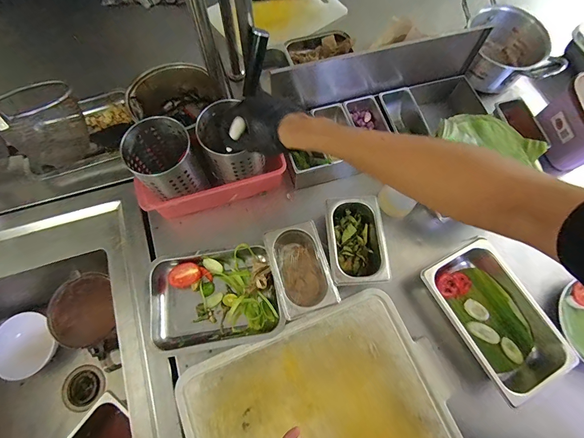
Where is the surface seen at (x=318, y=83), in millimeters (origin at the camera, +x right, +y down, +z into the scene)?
(60, -312, 721)

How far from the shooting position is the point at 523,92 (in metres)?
0.820

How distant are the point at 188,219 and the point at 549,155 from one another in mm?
857

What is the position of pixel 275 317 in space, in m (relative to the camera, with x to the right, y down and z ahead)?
(-0.031, 0.190, 0.609)

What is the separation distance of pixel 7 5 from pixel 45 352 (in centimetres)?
87.7

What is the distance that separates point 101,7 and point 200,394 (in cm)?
99.2

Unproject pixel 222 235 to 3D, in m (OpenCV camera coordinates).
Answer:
(-0.158, 0.037, 0.712)

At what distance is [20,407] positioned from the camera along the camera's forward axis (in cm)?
84.6

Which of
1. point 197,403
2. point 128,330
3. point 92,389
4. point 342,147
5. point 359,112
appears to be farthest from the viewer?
point 92,389

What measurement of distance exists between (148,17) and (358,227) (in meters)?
0.843

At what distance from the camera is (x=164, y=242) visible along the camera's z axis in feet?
2.197

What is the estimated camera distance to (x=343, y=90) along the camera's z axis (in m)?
0.726

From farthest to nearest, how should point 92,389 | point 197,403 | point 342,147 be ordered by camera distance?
1. point 92,389
2. point 197,403
3. point 342,147

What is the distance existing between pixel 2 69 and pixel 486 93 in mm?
1216

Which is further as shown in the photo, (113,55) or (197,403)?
(113,55)

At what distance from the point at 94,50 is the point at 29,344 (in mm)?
817

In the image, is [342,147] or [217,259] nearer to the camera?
[342,147]

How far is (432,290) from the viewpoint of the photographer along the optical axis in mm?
588

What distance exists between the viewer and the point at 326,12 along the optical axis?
2.989 ft

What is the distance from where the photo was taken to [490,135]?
662 mm

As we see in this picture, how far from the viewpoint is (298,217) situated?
720mm

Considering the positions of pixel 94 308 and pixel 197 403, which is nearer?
pixel 197 403

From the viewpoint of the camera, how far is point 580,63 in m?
0.802
